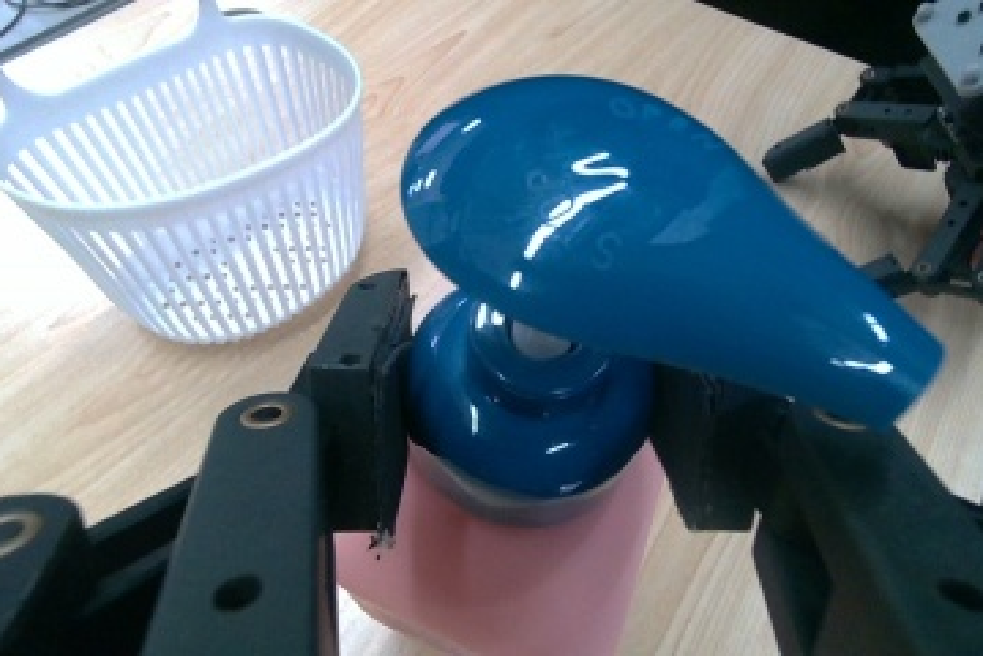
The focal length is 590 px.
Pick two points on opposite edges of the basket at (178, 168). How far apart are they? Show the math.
Real size ≈ 12.7 cm
Opposite edges: (170, 45), (177, 341)
Size in the image = √((177 − 170)² + (341 − 45)²) = 296 px
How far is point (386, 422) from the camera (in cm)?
8.3
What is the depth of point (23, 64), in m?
0.394
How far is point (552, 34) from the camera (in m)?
0.433
